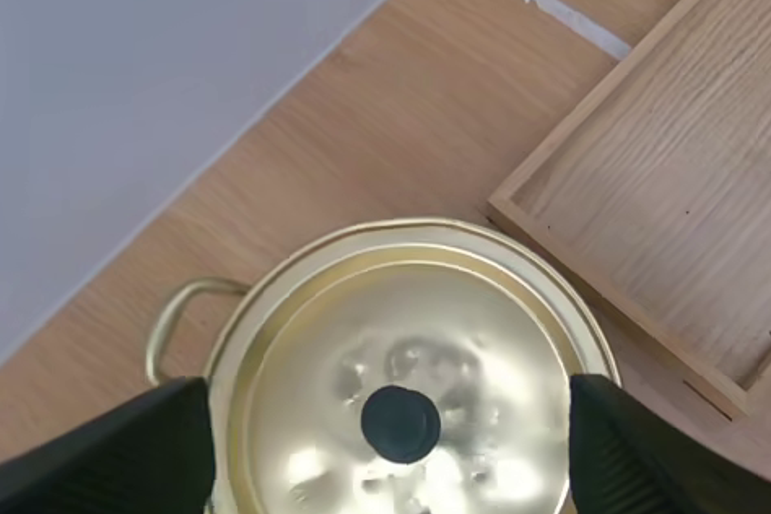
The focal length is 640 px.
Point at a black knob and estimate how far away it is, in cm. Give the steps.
Pixel: (400, 422)
Edges: (391, 460), (409, 389)
Span in pixels = sqrt((409 - 391)^2 + (460 - 389)^2) = 73 px
Actual span: about 2.5 cm
Distance = focal length * actual span / span in pixels = 640 * 2.5 / 73 = 21.9 cm
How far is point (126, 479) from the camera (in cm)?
8.9
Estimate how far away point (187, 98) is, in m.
0.327
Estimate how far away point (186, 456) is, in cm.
10.6
